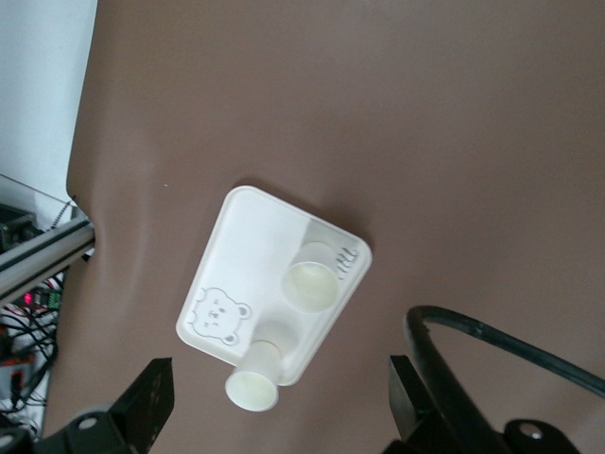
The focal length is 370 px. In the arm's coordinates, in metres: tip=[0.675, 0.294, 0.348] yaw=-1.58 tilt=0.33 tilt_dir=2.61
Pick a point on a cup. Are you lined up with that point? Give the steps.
Cup: at (309, 283)
Spot straight below the gripper: (337, 172)
Error right in the picture ≈ -0.028 m
Error up in the picture ≈ -0.133 m
Picture right, in the arm's axes = (cos(yaw), sin(yaw)) = (cos(-1.58), sin(-1.58)) = (-0.009, -1.000)
Picture up, in the arm's axes = (-sin(yaw), cos(yaw)) = (1.000, -0.009)
Move = error right × picture right + error up × picture up = -0.028 × (-0.009, -1.000) + (-0.133) × (1.000, -0.009) = (-0.133, 0.029) m
Goal = tip + move = (0.675, 0.294) + (-0.133, 0.029) = (0.542, 0.323) m
Distance to move = √((-0.133)² + 0.029²) = 0.136 m
Lined up (within 0.02 m)? 0.136 ≥ 0.02, so no
